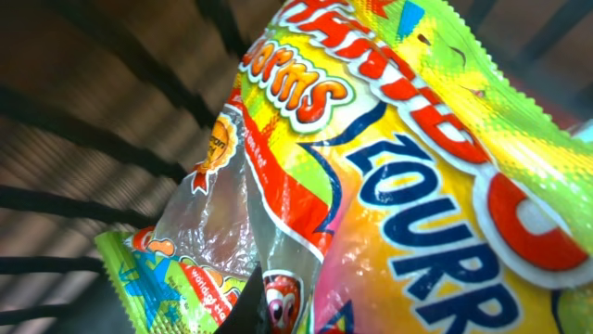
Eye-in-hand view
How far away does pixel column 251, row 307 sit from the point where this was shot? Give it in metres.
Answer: ~0.066 metres
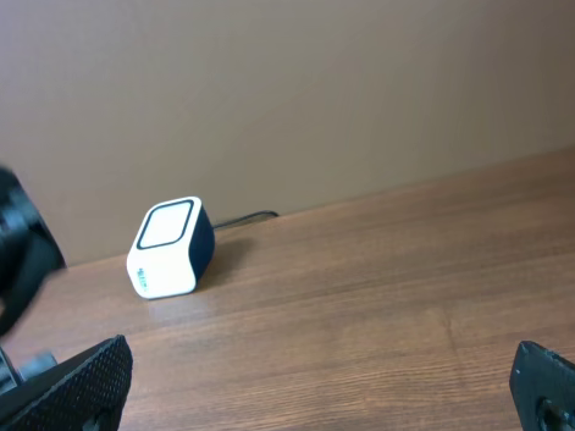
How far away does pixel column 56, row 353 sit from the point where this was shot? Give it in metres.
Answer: ~0.493 metres
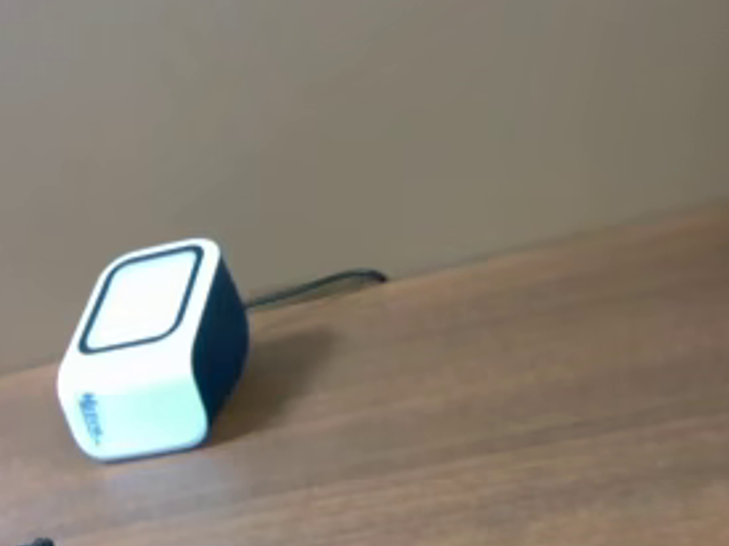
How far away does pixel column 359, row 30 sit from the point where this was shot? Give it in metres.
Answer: ~0.575 metres
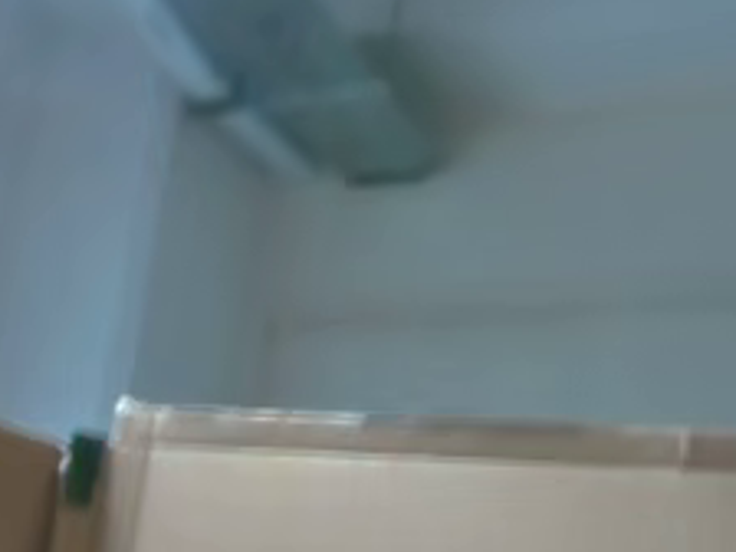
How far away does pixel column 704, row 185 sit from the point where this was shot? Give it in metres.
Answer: ~2.630 metres
